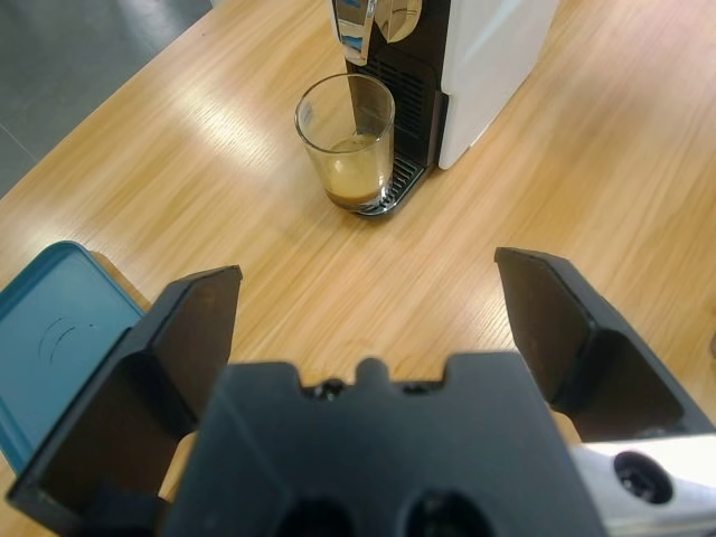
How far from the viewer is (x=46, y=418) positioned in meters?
0.297

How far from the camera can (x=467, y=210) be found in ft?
1.056

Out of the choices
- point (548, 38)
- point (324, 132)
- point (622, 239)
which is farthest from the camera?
point (548, 38)

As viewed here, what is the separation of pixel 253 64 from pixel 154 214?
22.2 cm

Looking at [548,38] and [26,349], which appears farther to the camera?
[548,38]

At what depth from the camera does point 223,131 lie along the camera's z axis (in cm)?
37.9

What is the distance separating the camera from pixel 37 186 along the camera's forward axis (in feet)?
1.246

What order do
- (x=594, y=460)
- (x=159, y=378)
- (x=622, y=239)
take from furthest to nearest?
1. (x=622, y=239)
2. (x=159, y=378)
3. (x=594, y=460)

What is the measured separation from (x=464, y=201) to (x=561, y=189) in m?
0.092

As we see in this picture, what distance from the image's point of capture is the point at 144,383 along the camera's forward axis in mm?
75

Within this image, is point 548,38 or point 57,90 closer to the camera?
point 548,38

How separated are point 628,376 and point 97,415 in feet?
0.348

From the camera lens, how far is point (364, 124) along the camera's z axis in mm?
291

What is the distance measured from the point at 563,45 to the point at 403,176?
0.265 meters

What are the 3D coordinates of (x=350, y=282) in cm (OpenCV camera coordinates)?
(-1.4, -0.7, 31.1)

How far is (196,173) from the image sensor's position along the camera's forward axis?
0.364 metres

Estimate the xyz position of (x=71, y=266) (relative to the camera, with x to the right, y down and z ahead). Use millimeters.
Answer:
(-307, -24, 342)

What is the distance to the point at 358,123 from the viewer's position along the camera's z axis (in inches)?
11.42

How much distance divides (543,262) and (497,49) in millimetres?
238

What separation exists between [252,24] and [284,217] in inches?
11.63

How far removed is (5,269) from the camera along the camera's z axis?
1.150 feet

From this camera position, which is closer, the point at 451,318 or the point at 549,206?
the point at 451,318

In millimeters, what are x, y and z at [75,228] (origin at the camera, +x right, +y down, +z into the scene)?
(-315, -67, 357)
